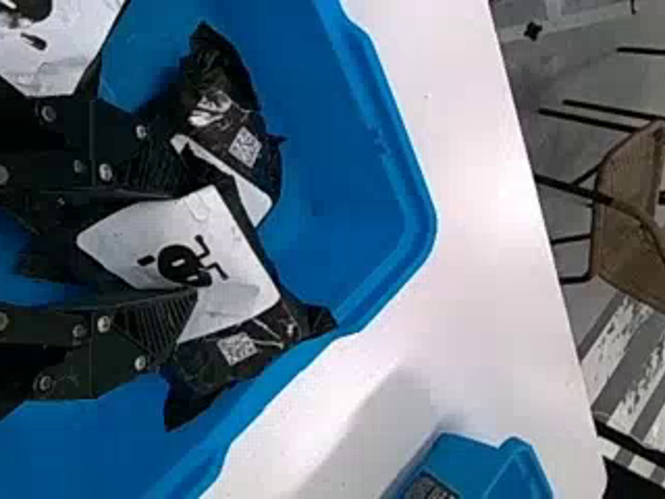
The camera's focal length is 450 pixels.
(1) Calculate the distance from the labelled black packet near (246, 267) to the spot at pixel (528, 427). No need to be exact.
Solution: 48 centimeters.
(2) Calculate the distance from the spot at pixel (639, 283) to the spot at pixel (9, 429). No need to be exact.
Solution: 154 centimeters.
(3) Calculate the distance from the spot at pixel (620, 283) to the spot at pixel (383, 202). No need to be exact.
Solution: 138 centimeters.
